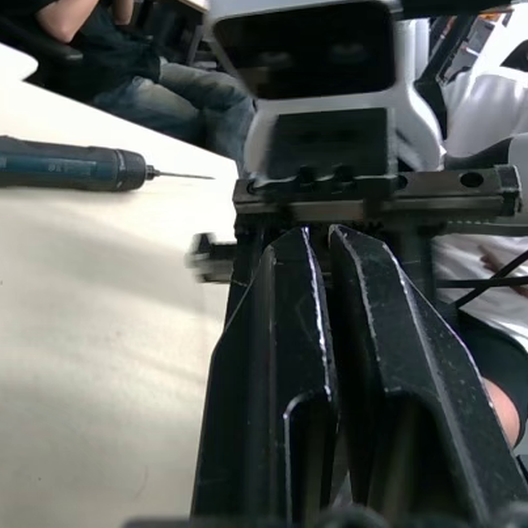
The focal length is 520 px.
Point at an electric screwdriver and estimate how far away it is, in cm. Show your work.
Location: (38, 161)
Endpoints: (72, 188), (74, 145)
Apparent size = sqrt((74 - 72)^2 + (188 - 145)^2) = 43 px
Real size ≈ 3.7 cm
Depth = focal length * real size / apparent size = 520 * 3.7 / 43 = 44.7 cm
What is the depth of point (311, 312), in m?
0.065
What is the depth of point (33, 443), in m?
0.246
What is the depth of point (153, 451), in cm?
27.0
